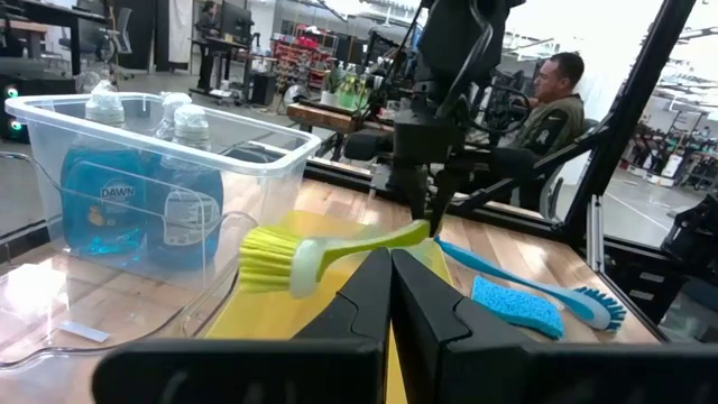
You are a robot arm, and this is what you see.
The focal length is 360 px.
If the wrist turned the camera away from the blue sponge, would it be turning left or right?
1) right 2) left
2) left
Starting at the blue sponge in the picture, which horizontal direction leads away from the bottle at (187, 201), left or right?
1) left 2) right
2) right
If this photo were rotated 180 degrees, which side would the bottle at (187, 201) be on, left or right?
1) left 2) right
2) right
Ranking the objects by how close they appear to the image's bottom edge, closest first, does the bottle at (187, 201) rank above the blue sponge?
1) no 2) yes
1) no
